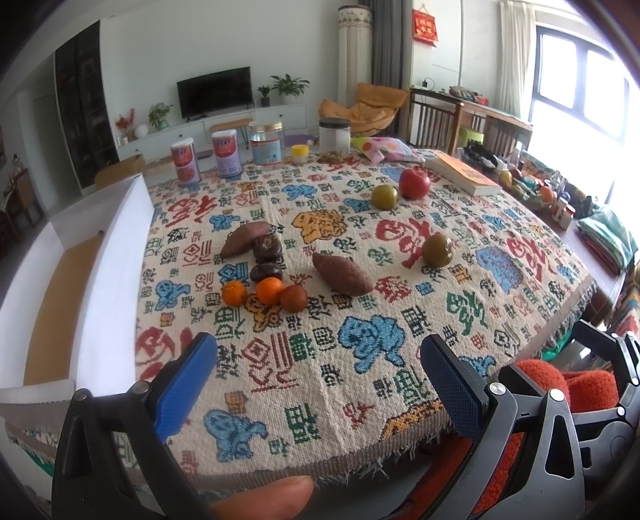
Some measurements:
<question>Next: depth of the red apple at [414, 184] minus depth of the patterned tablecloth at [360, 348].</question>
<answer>I'd say 20.8 centimetres.</answer>
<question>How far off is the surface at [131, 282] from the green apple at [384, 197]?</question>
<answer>Approximately 44.8 centimetres.</answer>
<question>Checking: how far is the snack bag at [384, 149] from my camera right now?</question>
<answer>About 61.3 centimetres.</answer>
